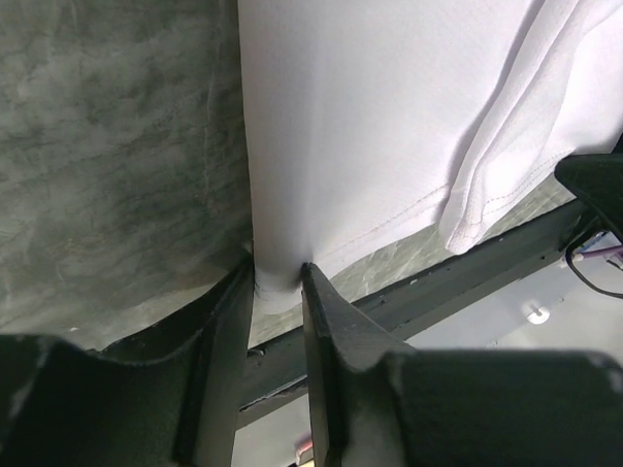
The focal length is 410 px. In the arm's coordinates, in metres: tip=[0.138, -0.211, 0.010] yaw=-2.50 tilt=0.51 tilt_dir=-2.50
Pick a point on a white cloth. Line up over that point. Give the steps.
White cloth: pixel (406, 93)
Spot straight below the gripper: (270, 261)
Gap right in the picture ≈ 0.049 m
Gap up in the picture ≈ 0.057 m
Picture right, in the arm's axes = (cos(yaw), sin(yaw)) = (cos(-2.50), sin(-2.50)) = (-0.801, -0.598)
Picture up, in the arm's axes = (-sin(yaw), cos(yaw)) = (0.598, -0.801)
Move = gap right × picture right + gap up × picture up = 0.049 × (-0.801, -0.598) + 0.057 × (0.598, -0.801) = (-0.005, -0.075) m
New position = tip + move = (0.138, -0.211) + (-0.005, -0.075) = (0.133, -0.286) m
Distance to move = √((-0.005)² + (-0.075)²) = 0.075 m
Lined up before moving (within 0.02 m)? 0.075 ≥ 0.02, so no
